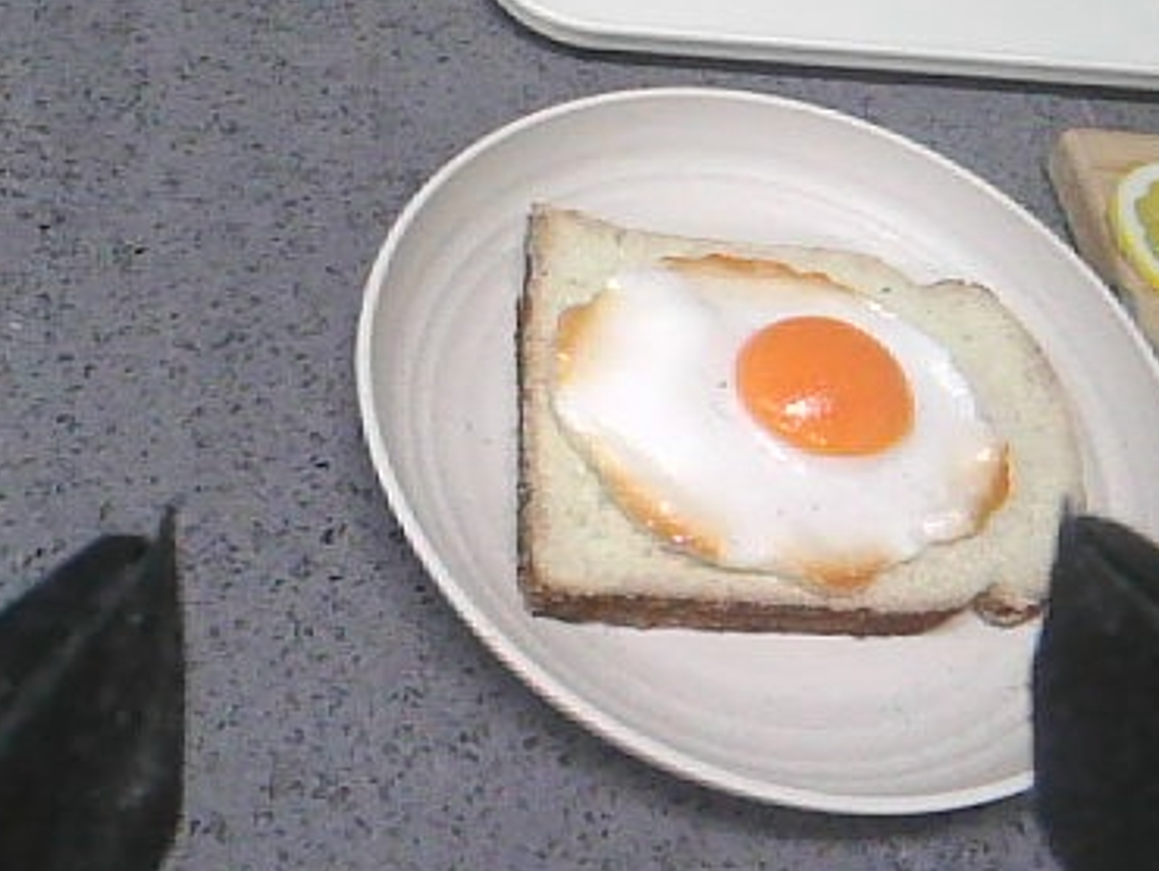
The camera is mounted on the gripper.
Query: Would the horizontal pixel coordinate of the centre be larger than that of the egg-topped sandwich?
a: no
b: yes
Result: a
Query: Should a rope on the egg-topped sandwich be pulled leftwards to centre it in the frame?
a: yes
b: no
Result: a
